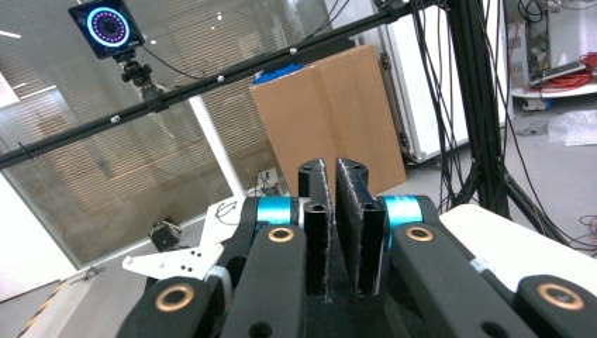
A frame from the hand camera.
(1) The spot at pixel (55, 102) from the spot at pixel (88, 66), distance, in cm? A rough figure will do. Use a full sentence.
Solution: The segment joining the spot at pixel (55, 102) and the spot at pixel (88, 66) has a length of 33 cm.
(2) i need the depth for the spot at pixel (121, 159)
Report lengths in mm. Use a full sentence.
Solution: From where the picture was taken, the spot at pixel (121, 159) is about 2365 mm away.
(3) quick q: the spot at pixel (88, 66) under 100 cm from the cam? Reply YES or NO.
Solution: NO
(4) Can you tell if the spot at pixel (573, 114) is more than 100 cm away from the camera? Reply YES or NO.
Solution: YES
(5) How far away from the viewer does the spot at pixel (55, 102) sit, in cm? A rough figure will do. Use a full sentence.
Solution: Relative to the camera, the spot at pixel (55, 102) sits at a depth of 207 cm.
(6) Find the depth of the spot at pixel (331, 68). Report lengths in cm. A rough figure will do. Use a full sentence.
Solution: The z-distance from the camera to the spot at pixel (331, 68) is 164 cm.
